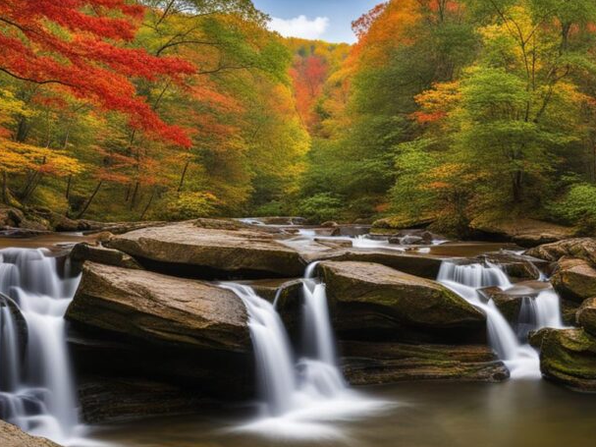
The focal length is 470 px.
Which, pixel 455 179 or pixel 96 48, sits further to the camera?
pixel 455 179

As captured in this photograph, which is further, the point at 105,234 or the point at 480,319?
the point at 105,234

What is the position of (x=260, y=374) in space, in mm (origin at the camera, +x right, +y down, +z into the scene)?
(-520, 2243, 7199)

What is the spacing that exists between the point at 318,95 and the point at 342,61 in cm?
536

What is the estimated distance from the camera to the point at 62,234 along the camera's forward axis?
46.5 ft

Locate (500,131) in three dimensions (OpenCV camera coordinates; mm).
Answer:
(6198, -2825, 13671)

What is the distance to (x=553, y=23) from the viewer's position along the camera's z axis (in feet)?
53.9

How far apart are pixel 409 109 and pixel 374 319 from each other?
17.7 metres

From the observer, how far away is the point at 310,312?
26.5ft

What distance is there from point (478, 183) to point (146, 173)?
42.1 feet

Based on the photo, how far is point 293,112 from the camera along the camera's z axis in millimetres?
33317

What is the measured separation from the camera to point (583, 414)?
6.13 m

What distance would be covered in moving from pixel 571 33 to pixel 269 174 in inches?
646

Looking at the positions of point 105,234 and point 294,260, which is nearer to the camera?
point 294,260

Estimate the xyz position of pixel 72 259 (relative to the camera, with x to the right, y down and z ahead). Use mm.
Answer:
(-3715, 591, 8376)

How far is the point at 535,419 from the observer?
20.0ft

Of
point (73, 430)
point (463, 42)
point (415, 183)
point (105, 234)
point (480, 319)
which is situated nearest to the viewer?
point (73, 430)

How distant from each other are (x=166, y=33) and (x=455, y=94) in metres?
11.6

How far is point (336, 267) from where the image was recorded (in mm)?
8068

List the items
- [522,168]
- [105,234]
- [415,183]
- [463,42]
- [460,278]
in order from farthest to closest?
1. [463,42]
2. [415,183]
3. [522,168]
4. [105,234]
5. [460,278]

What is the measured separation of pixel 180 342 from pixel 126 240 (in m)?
2.95

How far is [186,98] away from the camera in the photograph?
21525mm

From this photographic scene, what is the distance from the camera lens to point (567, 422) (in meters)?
5.92
